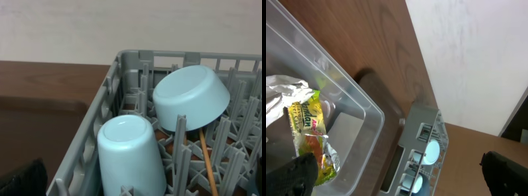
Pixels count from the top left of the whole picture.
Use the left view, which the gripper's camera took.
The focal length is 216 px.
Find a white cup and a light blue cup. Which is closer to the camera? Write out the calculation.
White cup: at (129, 164), depth: about 19.9 cm
Light blue cup: at (192, 98), depth: about 27.8 cm
Compare the depths: 19.9 < 27.8
Closer to the camera: white cup
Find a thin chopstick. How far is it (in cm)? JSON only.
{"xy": [209, 171], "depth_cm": 27.2}
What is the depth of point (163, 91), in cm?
31.5
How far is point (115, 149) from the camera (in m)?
0.197
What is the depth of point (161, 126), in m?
0.327
